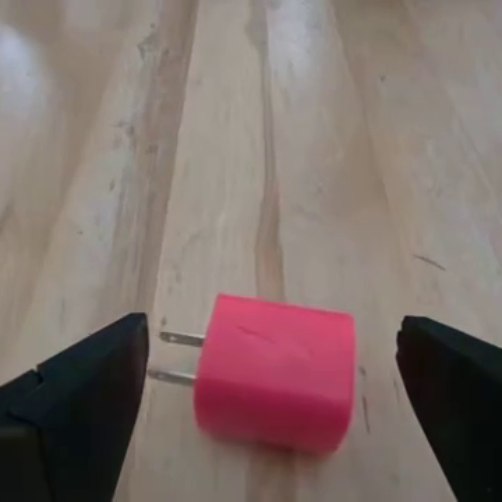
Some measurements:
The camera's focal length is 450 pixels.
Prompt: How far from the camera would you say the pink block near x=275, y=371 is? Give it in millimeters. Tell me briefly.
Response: The pink block near x=275, y=371 is at a depth of 104 mm.

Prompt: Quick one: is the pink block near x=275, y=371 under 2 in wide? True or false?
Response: True

